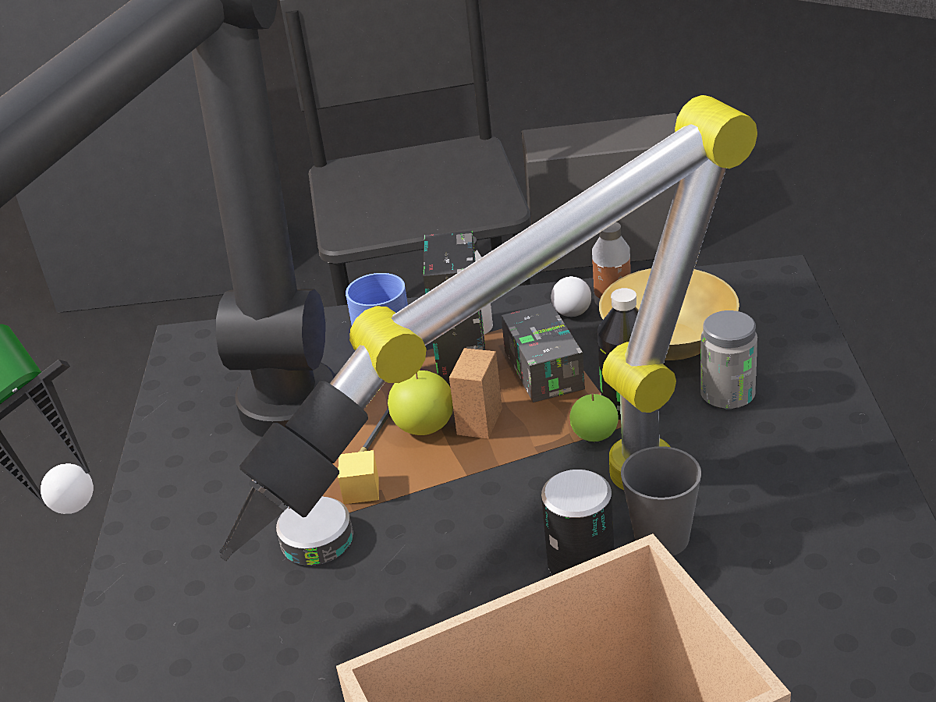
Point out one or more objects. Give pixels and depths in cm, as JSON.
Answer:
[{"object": "ball", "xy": [66, 488], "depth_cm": 105.9}, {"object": "pencil", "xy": [375, 431], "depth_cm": 160.8}]

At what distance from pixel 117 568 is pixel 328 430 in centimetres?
39.3

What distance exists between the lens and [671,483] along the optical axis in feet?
4.618

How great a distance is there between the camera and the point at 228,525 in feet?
4.939

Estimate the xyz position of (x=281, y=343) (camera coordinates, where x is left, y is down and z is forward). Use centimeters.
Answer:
(23.0, -0.9, 155.5)

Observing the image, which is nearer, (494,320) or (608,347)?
(608,347)

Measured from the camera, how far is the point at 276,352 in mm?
1561

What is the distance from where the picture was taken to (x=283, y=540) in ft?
4.683

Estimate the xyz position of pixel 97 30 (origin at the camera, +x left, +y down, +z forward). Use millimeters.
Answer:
(376, -325, 1277)

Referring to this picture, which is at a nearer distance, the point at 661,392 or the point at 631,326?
the point at 661,392

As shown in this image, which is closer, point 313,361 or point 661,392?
point 661,392

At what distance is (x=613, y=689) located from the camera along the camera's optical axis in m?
1.190

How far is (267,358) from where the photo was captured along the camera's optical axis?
5.154ft

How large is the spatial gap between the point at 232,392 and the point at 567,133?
1650mm

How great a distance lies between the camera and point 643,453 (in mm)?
1390

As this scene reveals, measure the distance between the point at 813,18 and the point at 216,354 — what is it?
10.626 feet

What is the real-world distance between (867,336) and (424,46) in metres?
1.196

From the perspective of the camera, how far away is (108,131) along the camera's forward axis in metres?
3.022
